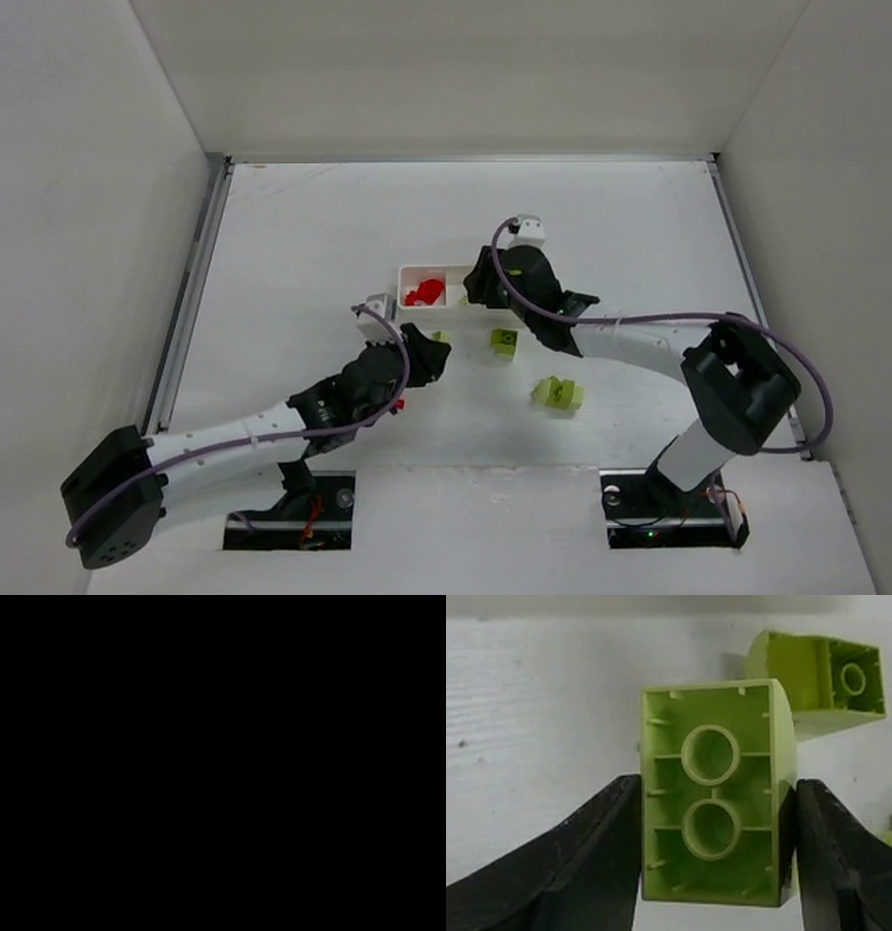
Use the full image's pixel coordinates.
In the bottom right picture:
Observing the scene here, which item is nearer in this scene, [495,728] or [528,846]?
[528,846]

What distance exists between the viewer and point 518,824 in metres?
0.249

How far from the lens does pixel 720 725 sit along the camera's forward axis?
150 millimetres

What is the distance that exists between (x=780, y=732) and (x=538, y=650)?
143 millimetres

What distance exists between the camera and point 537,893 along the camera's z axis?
85mm

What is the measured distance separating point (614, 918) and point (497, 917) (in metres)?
0.040

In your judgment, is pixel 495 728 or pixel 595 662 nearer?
pixel 495 728

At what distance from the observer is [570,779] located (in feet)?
0.857

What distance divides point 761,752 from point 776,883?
0.093ft

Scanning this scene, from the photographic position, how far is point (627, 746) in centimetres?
27.4

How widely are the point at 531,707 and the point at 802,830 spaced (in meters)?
0.157

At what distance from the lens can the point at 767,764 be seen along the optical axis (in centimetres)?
14.5

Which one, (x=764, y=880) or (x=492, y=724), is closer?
(x=764, y=880)

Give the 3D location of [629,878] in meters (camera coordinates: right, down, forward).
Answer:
(-0.007, 0.022, 0.127)

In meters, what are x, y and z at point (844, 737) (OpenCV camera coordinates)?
(0.092, -0.013, 0.333)

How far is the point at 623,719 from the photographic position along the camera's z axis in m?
0.275

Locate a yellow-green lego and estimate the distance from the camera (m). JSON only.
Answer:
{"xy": [716, 749], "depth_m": 0.151}

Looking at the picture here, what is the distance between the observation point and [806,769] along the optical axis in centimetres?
31.8
